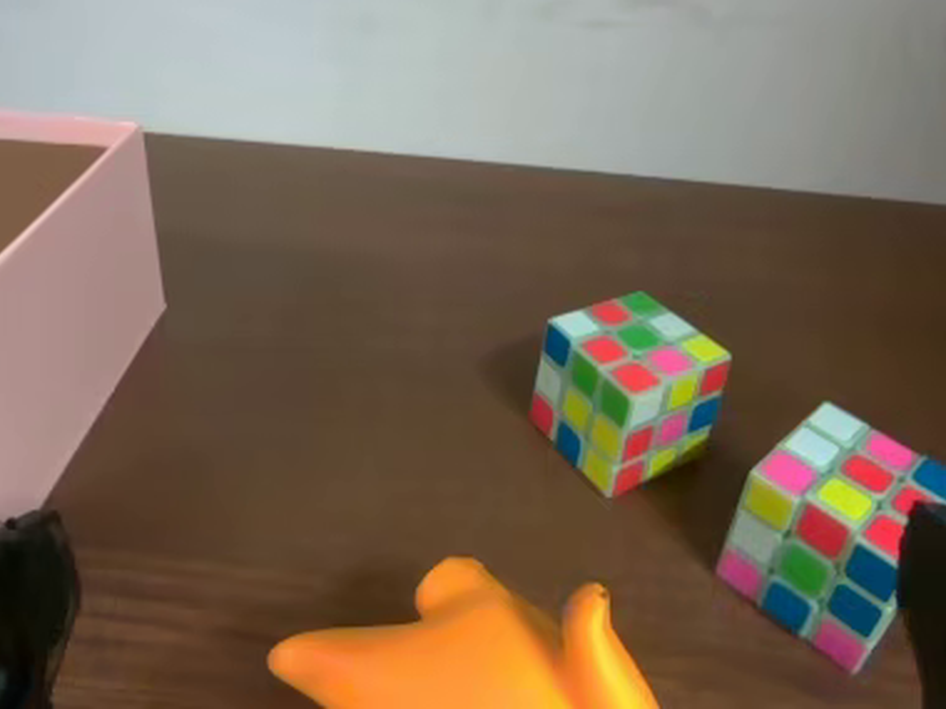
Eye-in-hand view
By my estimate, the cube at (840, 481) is 27.0 cm from the camera.
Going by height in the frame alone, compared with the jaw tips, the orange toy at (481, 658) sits lower.
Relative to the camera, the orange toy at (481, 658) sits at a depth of 19.9 cm.
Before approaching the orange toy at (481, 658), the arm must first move 0.4 cm right and 10.2 cm down.
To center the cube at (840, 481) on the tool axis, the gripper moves 12.5 cm right and 10.9 cm down.
